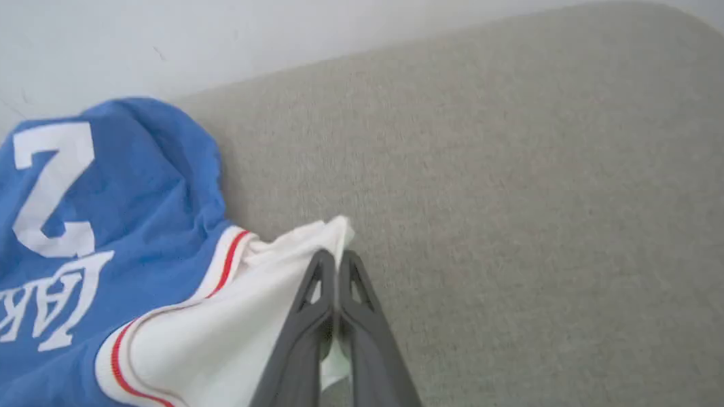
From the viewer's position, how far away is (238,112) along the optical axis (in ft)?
0.975

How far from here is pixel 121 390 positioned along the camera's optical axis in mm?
128

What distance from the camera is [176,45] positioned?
0.414m

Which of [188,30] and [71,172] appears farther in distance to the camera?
[188,30]

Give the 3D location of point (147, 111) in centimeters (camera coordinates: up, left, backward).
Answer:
(6.7, 15.6, -23.1)

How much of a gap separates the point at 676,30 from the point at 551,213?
0.812 ft

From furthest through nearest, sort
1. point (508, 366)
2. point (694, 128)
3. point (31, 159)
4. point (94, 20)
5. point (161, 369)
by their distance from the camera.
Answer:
point (94, 20) > point (694, 128) > point (31, 159) > point (508, 366) > point (161, 369)

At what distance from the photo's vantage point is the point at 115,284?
0.191m

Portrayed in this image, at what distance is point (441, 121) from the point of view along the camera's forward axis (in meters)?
0.249

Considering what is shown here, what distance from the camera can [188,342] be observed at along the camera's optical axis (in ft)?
0.427

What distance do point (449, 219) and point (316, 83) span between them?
0.612ft

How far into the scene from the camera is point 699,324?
0.505ft

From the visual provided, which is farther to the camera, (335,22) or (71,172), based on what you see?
(335,22)

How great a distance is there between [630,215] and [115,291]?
298 millimetres

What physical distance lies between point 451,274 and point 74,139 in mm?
247

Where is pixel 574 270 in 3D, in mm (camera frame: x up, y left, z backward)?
(-33, -106, -173)

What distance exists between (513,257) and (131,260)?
0.222 meters

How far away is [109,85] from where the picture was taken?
1.468 ft

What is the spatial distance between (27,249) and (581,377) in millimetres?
329

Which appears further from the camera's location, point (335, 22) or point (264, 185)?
point (335, 22)

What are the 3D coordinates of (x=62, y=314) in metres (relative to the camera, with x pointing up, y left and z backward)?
(-0.067, 0.183, -0.184)

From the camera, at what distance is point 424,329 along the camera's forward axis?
0.163m

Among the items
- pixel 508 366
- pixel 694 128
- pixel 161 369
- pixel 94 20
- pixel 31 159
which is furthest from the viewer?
pixel 94 20
